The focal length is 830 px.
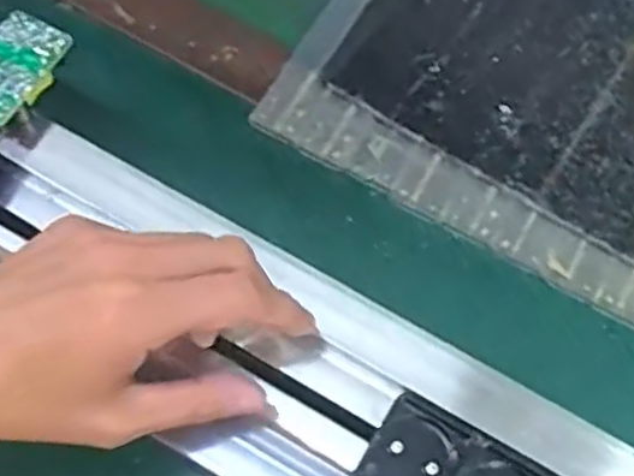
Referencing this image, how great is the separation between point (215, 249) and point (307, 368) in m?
0.12

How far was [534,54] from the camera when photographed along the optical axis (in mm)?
528

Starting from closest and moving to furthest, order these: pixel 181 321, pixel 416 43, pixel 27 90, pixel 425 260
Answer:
1. pixel 181 321
2. pixel 27 90
3. pixel 425 260
4. pixel 416 43

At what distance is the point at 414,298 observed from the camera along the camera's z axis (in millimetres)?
480

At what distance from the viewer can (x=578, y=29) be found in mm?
533

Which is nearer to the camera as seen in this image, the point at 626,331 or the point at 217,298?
the point at 217,298

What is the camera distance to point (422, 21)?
54.0cm

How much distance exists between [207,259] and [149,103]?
219mm

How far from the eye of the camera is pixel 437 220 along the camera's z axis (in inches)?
19.28

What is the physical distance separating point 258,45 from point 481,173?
16.4 cm

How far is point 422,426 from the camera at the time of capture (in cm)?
38.7

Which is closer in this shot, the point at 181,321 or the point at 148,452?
the point at 181,321

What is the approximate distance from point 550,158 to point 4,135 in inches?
12.21

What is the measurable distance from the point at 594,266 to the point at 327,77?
7.79 inches

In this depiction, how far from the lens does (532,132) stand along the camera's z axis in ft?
1.67

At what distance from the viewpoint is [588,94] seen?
519 mm

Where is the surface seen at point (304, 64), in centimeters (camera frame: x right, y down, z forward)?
(-0.7, -10.9, 52.5)

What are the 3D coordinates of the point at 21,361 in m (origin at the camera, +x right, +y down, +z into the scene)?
(-0.111, 0.046, 0.310)

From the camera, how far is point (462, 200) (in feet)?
1.62

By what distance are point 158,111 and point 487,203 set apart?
21.1 centimetres

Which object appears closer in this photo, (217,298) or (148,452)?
(217,298)

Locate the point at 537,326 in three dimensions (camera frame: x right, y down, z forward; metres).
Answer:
(0.127, 0.051, 0.477)

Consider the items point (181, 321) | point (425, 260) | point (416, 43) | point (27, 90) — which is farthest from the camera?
point (416, 43)
